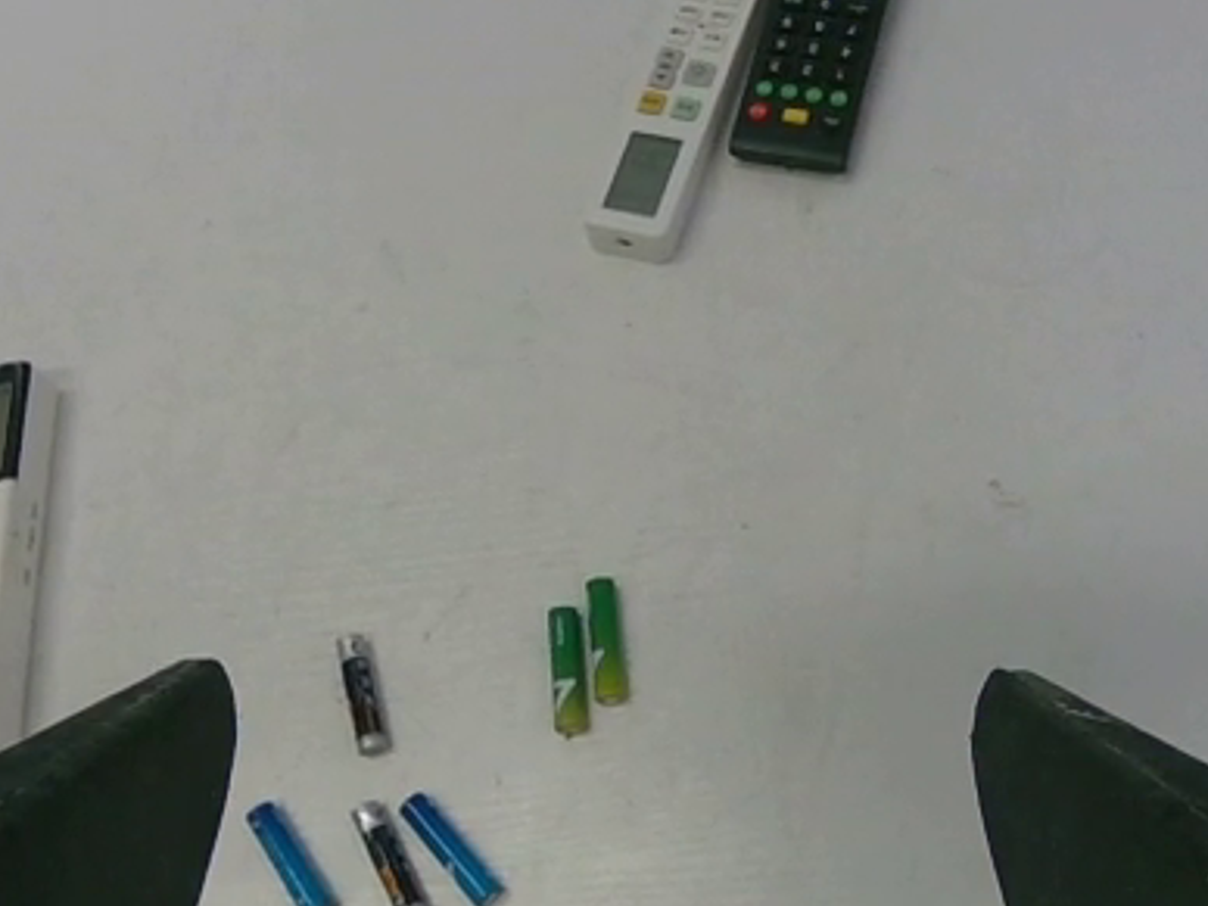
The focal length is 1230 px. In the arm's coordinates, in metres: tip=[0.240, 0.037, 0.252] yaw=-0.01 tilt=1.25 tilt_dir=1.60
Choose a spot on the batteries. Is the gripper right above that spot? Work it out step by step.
Batteries: pixel (390, 860)
Where the gripper would land: (723, 903)
Gap right in the image ≈ -0.107 m
Gap up in the image ≈ 0.015 m
Image right, in the arm's axes = (cos(yaw), sin(yaw)) = (cos(-0.01), sin(-0.01)) = (1.000, -0.010)
Image up, in the arm's axes = (-sin(yaw), cos(yaw)) = (0.010, 1.000)
Move = gap right × image right + gap up × image up = -0.107 × (1.000, -0.010) + 0.015 × (0.010, 1.000) = (-0.107, 0.016) m
Target = tip + move = (0.240, 0.037) + (-0.107, 0.016) = (0.133, 0.053) m
Distance to move = √((-0.107)² + 0.016²) = 0.108 m
Lined up (within 0.02 m)? 0.108 ≥ 0.02, so no
